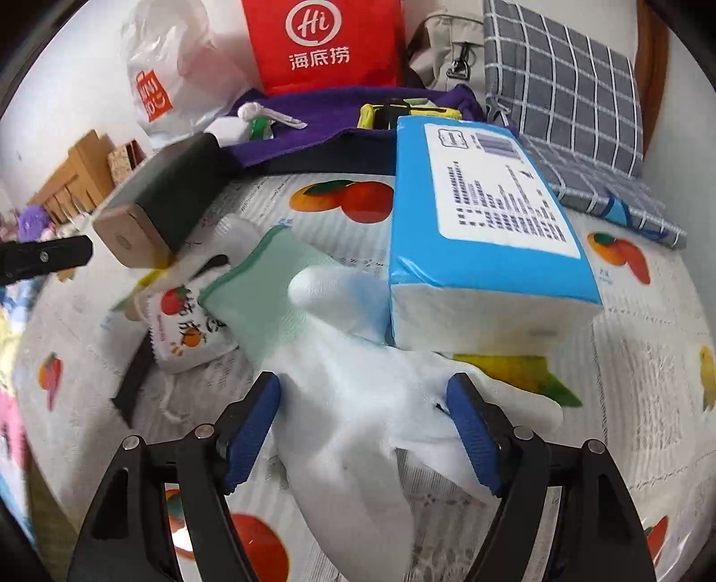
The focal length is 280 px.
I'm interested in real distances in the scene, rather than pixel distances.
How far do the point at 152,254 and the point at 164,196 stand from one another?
4.6 cm

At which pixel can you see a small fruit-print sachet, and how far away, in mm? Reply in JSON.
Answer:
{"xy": [187, 327], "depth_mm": 131}

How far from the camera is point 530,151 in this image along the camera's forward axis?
0.199 meters

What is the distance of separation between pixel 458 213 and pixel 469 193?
1.7 centimetres

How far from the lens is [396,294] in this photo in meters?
0.090

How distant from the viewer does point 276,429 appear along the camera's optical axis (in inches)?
4.34

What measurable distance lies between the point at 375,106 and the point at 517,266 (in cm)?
23.7

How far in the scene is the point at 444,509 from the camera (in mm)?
88

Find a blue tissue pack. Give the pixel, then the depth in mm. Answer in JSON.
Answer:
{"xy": [483, 214], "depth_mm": 98}

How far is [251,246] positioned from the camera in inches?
6.82

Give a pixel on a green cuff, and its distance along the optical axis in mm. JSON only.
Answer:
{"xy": [271, 291], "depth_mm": 141}

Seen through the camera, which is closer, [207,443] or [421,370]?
[207,443]

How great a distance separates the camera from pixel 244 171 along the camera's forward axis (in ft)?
0.749

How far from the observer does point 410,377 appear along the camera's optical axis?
11.8cm

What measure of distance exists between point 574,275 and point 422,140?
11.1cm

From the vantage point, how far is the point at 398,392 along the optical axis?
0.113 meters

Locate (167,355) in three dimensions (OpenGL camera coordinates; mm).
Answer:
(-108, -28, -121)

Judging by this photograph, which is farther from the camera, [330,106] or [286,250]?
[330,106]

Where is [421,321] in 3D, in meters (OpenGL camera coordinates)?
(0.022, -0.006, -0.102)

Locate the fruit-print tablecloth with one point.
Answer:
(649, 357)
